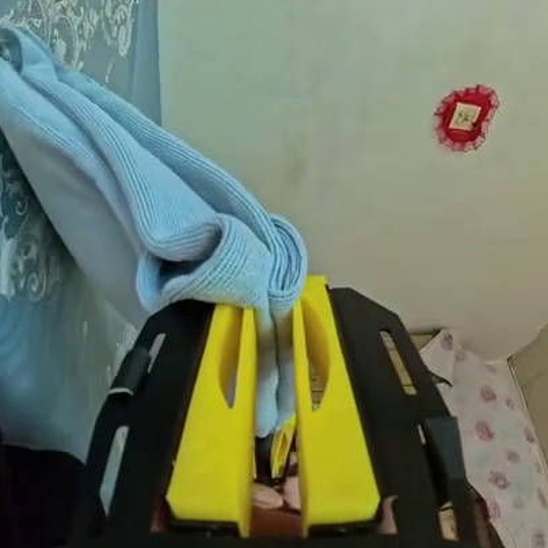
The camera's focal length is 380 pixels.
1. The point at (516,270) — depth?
That's 2.197 meters.
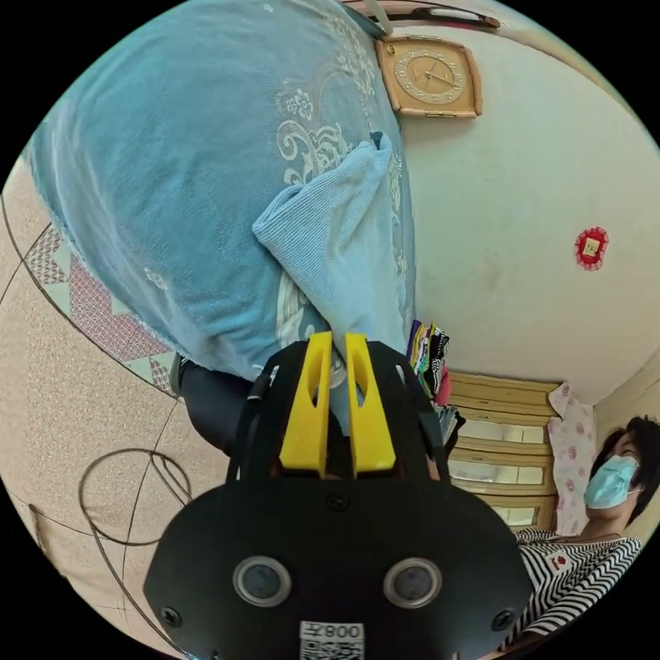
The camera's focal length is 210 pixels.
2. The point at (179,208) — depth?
That's 0.102 meters.
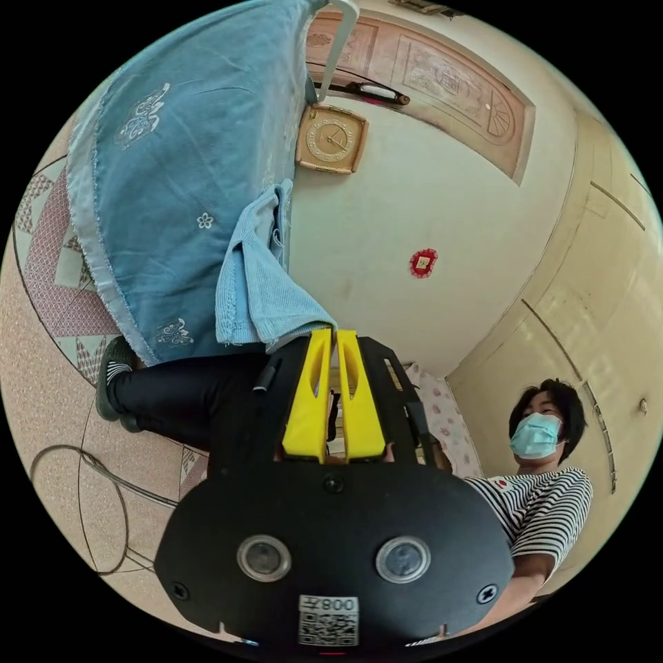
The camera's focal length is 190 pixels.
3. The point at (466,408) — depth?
That's 2.803 meters.
